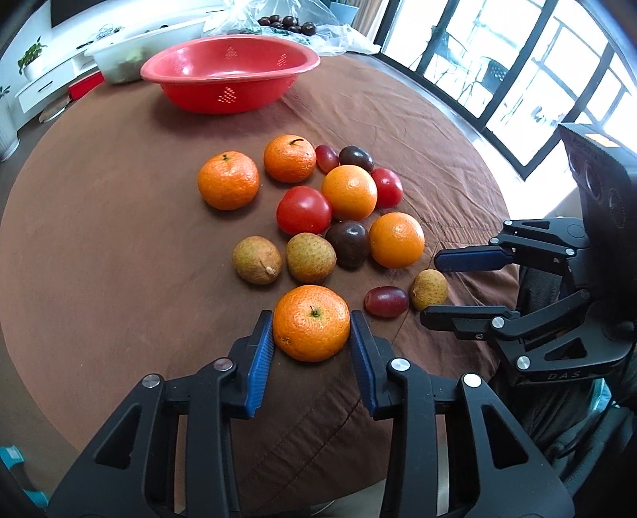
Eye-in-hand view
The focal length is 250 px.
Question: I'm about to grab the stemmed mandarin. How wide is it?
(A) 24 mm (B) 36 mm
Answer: (B)

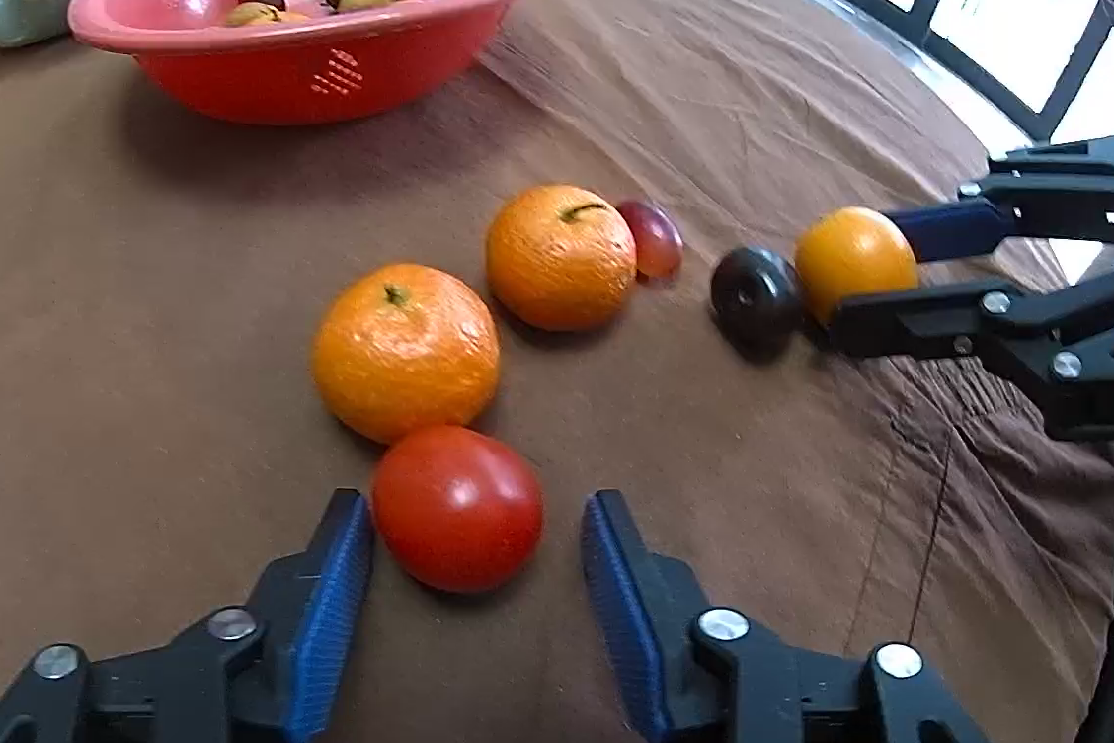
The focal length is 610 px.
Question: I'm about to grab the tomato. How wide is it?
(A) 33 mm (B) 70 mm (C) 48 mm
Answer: (A)

